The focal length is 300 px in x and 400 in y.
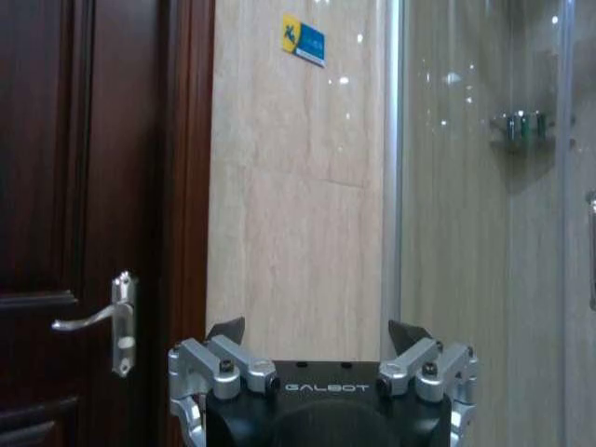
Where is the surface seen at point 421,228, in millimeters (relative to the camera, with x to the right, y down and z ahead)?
(302, 10, 774)

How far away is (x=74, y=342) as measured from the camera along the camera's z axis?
52.6 centimetres

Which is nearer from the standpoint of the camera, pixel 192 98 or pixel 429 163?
pixel 192 98

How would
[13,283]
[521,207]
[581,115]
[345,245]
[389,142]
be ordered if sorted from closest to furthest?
[13,283]
[581,115]
[521,207]
[345,245]
[389,142]

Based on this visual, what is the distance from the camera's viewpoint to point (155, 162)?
595mm

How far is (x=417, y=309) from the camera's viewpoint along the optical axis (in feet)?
2.510

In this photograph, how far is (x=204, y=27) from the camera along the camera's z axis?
1.829 ft

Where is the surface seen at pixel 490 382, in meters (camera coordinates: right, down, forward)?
(0.388, 0.247, 0.625)

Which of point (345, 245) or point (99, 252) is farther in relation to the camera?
point (345, 245)

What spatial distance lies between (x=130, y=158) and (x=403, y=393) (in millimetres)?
609

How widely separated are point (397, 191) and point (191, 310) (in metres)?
0.569

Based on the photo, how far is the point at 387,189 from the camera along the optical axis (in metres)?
0.834

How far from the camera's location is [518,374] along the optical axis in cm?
58.9

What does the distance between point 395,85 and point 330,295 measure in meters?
0.474

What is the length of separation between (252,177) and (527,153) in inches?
21.89

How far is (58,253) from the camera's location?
0.520 m

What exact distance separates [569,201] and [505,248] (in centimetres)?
13.3

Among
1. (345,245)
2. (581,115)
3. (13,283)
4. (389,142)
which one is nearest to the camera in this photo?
(13,283)

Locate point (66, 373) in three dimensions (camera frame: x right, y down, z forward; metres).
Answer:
(-0.407, 0.195, 0.519)

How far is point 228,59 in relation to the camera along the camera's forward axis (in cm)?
60.3

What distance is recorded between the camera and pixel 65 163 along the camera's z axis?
1.735 feet

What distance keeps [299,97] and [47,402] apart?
637mm
